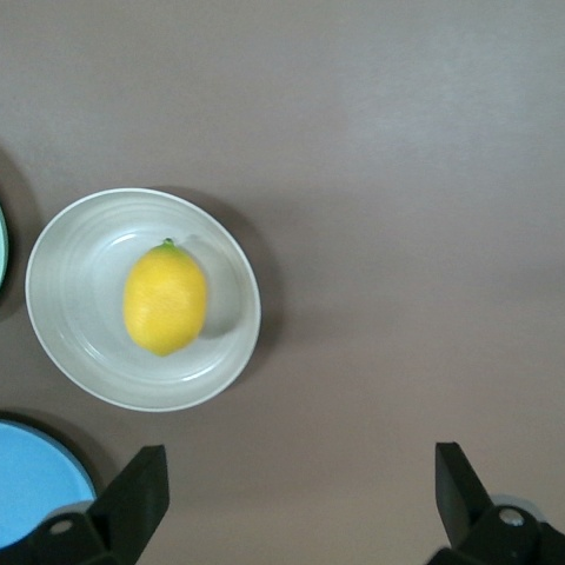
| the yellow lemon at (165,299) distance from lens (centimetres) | 34.2 |
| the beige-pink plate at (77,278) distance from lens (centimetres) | 39.5 |
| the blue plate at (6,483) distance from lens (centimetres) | 44.9 |
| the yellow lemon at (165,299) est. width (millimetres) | 61 |
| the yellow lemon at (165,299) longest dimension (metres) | 0.090 |
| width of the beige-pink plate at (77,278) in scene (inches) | 7.8 |
